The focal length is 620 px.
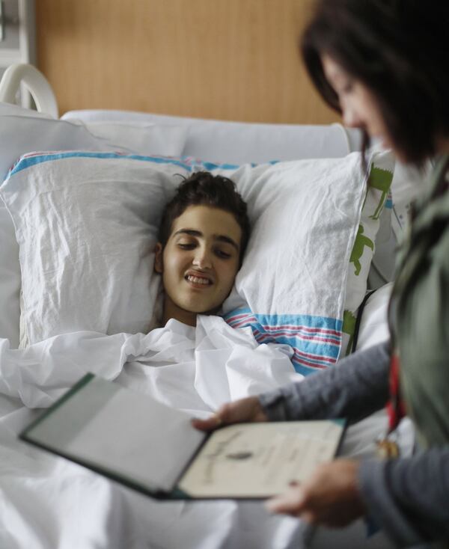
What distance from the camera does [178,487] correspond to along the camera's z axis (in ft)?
2.26

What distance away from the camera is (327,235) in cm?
130

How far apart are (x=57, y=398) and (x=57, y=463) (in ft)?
0.57

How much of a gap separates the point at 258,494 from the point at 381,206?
33.2 inches

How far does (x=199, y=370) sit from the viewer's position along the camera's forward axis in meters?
1.21

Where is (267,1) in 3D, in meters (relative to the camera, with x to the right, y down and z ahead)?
(0.15, -0.95, 2.15)

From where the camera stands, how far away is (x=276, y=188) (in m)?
1.50

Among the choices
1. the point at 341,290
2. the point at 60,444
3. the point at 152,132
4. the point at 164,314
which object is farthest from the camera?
the point at 152,132

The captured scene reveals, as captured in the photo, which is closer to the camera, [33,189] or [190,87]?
[33,189]

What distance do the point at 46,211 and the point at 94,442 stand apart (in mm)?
789

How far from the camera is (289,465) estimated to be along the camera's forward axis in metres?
0.72

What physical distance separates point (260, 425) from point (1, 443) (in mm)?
491

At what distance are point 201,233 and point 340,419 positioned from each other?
726mm

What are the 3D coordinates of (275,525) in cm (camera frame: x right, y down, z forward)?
(7, 35, 85)

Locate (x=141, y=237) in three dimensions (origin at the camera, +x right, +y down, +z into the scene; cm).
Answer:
(-20, -9, 149)

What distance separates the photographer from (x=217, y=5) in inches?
85.8

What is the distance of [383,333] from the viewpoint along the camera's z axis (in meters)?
1.16

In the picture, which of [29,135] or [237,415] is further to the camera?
[29,135]

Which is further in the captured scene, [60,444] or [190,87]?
[190,87]

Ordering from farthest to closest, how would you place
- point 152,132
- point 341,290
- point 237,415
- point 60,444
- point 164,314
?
1. point 152,132
2. point 164,314
3. point 341,290
4. point 237,415
5. point 60,444

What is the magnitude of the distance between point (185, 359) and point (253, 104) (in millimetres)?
1293

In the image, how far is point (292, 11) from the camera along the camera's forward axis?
213 centimetres

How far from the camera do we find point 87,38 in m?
2.28
